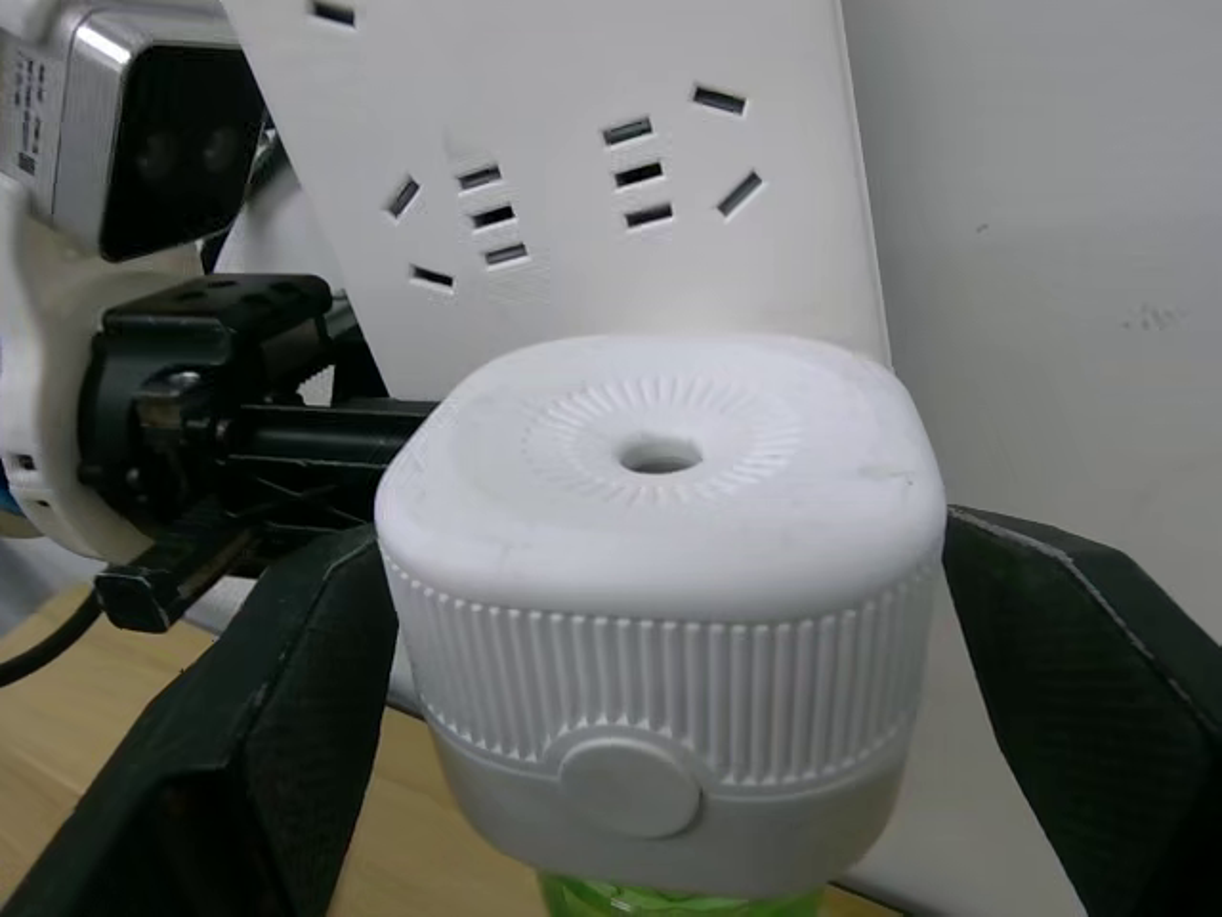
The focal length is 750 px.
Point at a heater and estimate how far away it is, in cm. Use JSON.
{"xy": [659, 575], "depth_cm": 6.5}
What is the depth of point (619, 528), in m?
0.07
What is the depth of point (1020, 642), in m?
0.08
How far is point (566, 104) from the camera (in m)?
0.10
